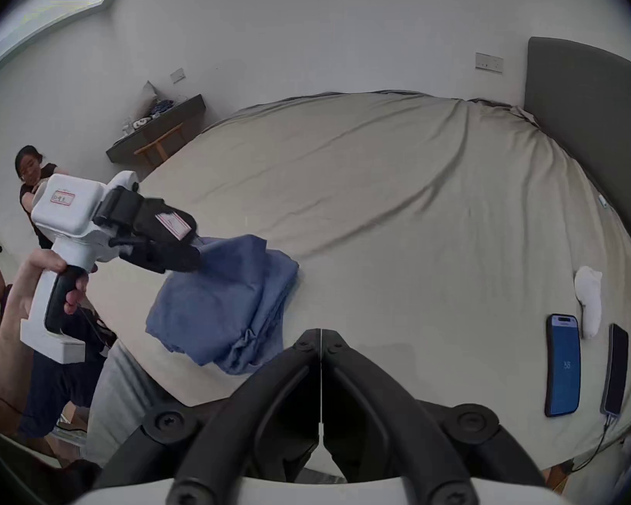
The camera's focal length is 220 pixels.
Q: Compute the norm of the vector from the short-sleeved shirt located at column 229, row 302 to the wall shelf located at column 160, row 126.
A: 156.1 cm
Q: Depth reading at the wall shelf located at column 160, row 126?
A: 108.8 cm
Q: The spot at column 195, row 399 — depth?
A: 22.2 cm
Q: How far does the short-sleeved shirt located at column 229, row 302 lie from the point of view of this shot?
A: 25.6 cm
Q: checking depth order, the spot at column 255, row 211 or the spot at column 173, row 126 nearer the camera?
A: The spot at column 255, row 211
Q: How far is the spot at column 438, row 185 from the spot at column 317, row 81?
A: 117.3 cm
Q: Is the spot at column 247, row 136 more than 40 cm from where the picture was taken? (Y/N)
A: Y
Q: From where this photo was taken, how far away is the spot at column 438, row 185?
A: 39.9 cm
